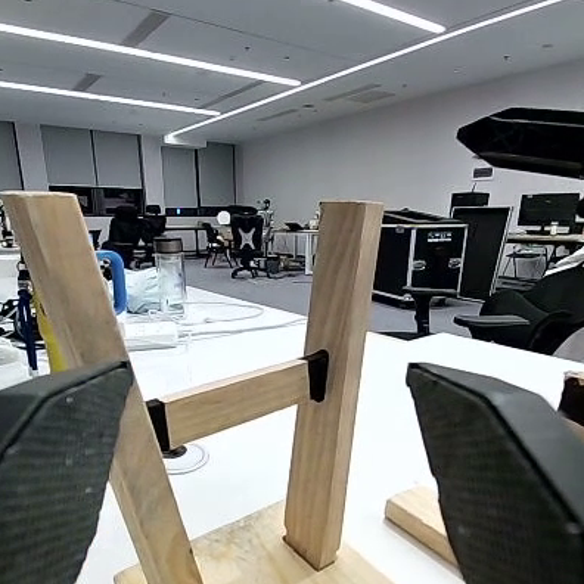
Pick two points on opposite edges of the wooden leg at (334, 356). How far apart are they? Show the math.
True size ≈ 21.4 cm
Edges: (309, 563), (353, 203)
Size in the image = √((353 - 309)² + (563 - 203)²) = 363 px
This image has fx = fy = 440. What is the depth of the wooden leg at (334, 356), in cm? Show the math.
Distance from the camera = focal length · true size / size in the image = 440 · 21.4 / 363 = 25.9 cm
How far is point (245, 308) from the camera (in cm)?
110.9
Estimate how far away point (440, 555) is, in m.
0.300
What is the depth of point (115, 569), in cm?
29.5
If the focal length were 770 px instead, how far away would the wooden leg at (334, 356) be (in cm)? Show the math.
Distance from the camera = focal length · true size / size in the image = 770 · 21.4 / 363 = 45.4 cm
